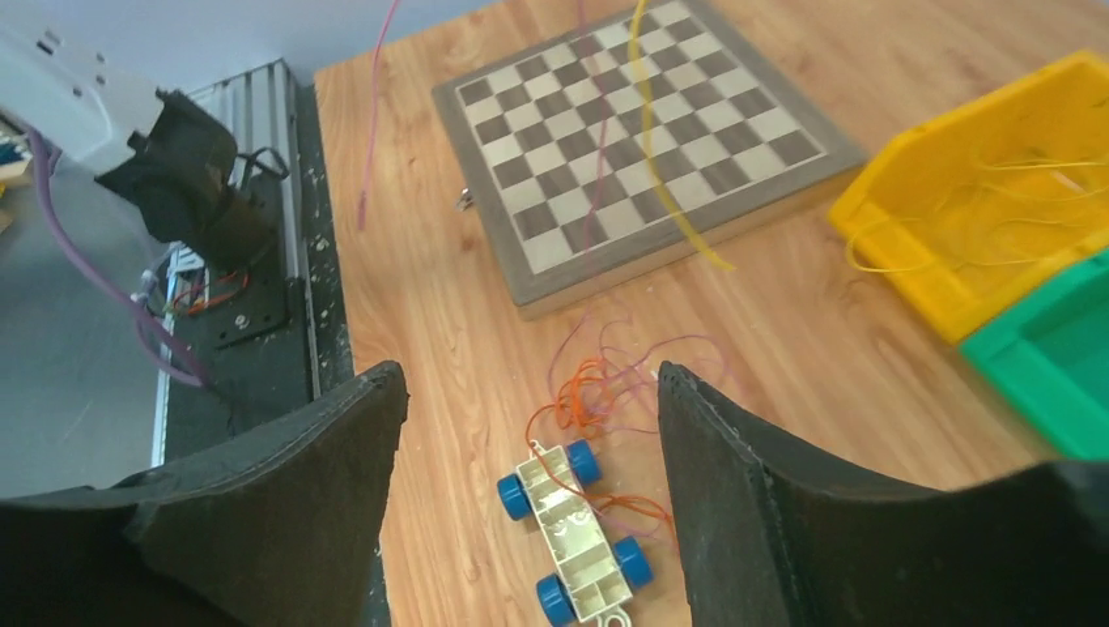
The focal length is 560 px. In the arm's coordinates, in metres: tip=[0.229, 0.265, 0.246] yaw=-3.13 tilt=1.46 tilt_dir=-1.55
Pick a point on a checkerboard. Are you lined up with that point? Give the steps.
Checkerboard: at (740, 136)
Going straight down, the gripper lands at: (598, 538)
Gap right in the picture ~ 0.132 m
Gap up in the picture ~ 0.300 m
Picture right, in the arm's axes = (cos(yaw), sin(yaw)) = (cos(-3.13), sin(-3.13)) = (-1.000, -0.012)
Picture up, in the arm's axes = (-sin(yaw), cos(yaw)) = (0.012, -1.000)
Move = gap right * picture right + gap up * picture up = 0.132 * (-1.000, -0.012) + 0.300 * (0.012, -1.000) = (-0.128, -0.302) m
Goal = tip + move = (0.229, 0.265) + (-0.128, -0.302) = (0.101, -0.037) m
Length of the move = sqrt((-0.128)**2 + (-0.302)**2) = 0.328 m
Lined up (within 0.02 m)? 0.328 >= 0.02, so no
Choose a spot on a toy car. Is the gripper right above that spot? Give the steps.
Toy car: at (602, 571)
Going straight down, the gripper lands at: (598, 538)
Gap right in the picture ~ 0.001 m
Gap up in the picture ~ -0.017 m
Picture right, in the arm's axes = (cos(yaw), sin(yaw)) = (cos(-3.13), sin(-3.13)) = (-1.000, -0.012)
Picture up, in the arm's axes = (-sin(yaw), cos(yaw)) = (0.012, -1.000)
Move = gap right * picture right + gap up * picture up = 0.001 * (-1.000, -0.012) + (-0.017) * (0.012, -1.000) = (-0.001, 0.017) m
Goal = tip + move = (0.229, 0.265) + (-0.001, 0.017) = (0.228, 0.282) m
Length of the move = sqrt((-0.001)**2 + 0.017**2) = 0.017 m
Lined up (within 0.02 m)? 0.017 < 0.02, so yes
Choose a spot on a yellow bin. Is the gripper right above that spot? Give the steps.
Yellow bin: at (972, 212)
Going straight down, the gripper lands at: (598, 538)
Gap right in the picture ~ 0.281 m
Gap up in the picture ~ 0.214 m
Picture right, in the arm's axes = (cos(yaw), sin(yaw)) = (cos(-3.13), sin(-3.13)) = (-1.000, -0.012)
Picture up, in the arm's axes = (-sin(yaw), cos(yaw)) = (0.012, -1.000)
Move = gap right * picture right + gap up * picture up = 0.281 * (-1.000, -0.012) + 0.214 * (0.012, -1.000) = (-0.278, -0.217) m
Goal = tip + move = (0.229, 0.265) + (-0.278, -0.217) = (-0.049, 0.048) m
Length of the move = sqrt((-0.278)**2 + (-0.217)**2) = 0.353 m
Lined up (within 0.02 m)? 0.353 >= 0.02, so no
